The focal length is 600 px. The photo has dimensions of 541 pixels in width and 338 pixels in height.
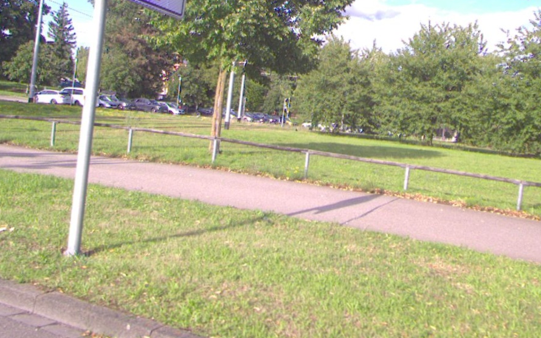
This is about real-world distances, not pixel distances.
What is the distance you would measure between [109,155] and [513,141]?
29.0m

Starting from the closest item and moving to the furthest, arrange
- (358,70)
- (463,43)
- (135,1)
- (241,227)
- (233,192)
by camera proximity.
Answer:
(135,1) < (241,227) < (233,192) < (463,43) < (358,70)

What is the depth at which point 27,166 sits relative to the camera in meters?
11.8

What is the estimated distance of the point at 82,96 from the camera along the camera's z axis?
5909 centimetres

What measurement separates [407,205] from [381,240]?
11.4 ft

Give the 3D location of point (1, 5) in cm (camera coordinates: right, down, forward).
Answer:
(-3329, -1978, 7845)

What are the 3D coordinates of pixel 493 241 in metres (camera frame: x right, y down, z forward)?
(3.21, 1.01, 8.37)

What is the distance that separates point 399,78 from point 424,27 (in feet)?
13.4

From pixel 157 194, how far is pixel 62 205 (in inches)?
64.0

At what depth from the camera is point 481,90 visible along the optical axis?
132ft

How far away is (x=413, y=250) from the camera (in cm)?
733

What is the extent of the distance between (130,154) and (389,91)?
3218 cm

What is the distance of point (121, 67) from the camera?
79.8 metres

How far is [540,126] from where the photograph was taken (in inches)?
1359

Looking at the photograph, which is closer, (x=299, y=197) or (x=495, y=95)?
(x=299, y=197)

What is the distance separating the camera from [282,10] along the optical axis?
19249 mm

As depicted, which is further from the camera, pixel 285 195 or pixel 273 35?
pixel 273 35

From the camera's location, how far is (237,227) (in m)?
7.86

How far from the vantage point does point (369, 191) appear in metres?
12.3

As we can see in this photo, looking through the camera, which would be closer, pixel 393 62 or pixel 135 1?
pixel 135 1

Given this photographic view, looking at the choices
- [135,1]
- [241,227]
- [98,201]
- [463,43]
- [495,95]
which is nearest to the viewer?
[135,1]

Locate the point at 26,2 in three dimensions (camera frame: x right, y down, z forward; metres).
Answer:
(-28.77, -19.25, 74.31)

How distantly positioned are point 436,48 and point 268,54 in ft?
104
